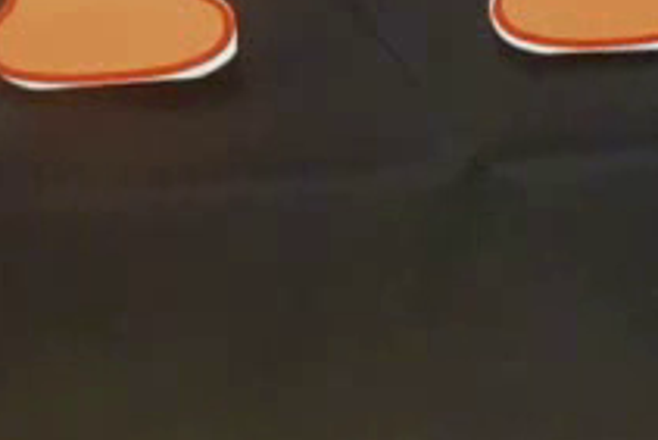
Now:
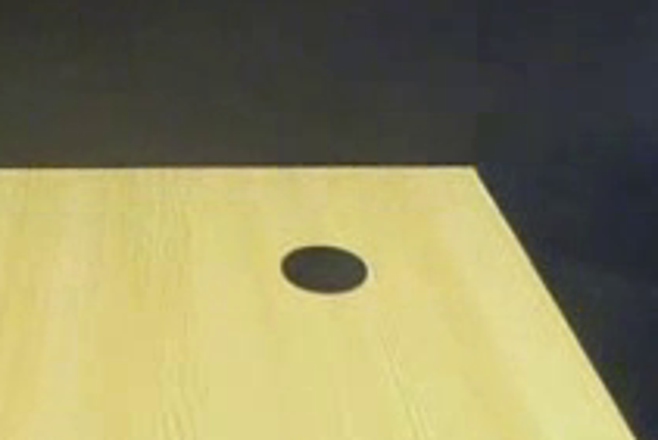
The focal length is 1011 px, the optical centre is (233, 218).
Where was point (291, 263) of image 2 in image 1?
out of view
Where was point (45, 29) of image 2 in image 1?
[396, 383]
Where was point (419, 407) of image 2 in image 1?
out of view
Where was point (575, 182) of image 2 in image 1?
out of view
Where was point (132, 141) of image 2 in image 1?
out of view
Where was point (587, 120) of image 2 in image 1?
out of view
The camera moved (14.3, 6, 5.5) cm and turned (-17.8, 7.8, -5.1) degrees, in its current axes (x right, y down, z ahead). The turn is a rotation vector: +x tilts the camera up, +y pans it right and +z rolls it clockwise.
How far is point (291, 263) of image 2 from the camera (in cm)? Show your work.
In image 1: out of view, so can't triangulate
Depth: about 64.9 cm
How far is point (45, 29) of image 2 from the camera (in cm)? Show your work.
In image 1: (396, 383)
Lens distortion: too large to triangulate
Depth: about 66.3 cm
